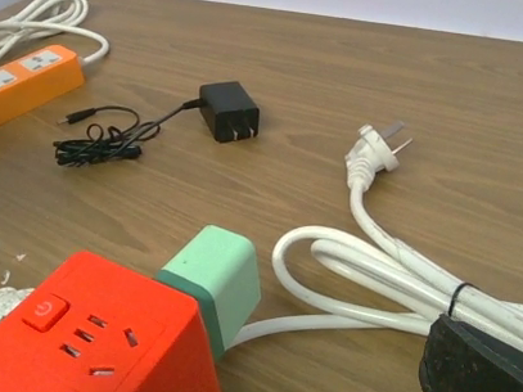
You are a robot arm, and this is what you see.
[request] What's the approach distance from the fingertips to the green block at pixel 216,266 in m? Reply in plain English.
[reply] About 0.088 metres, forward only.
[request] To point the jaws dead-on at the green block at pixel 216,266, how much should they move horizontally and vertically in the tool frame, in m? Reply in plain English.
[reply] Move 0.009 metres right and 0.044 metres down.
